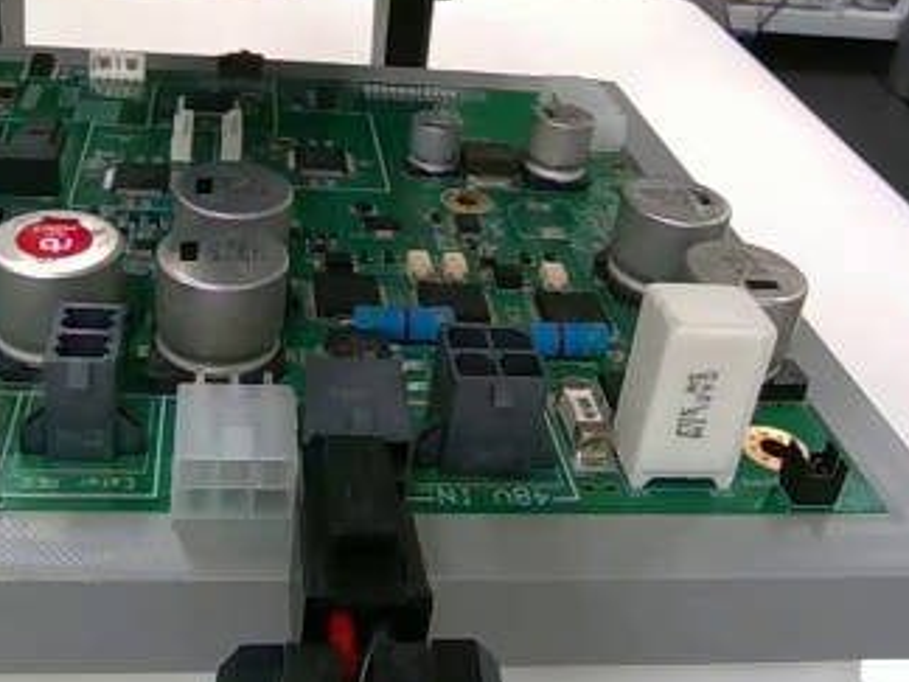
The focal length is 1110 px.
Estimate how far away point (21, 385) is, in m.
0.14
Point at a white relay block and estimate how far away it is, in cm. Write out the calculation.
Pixel: (697, 371)
Endpoints: (672, 476), (716, 287)
Apparent size = √((716 − 672)² + (476 − 287)²) = 194 px
Real size ≈ 2.4 cm
Distance = focal length × real size / apparent size = 1110 × 2.4 / 194 = 13.7 cm
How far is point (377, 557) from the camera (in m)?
0.11
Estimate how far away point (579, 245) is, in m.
0.19
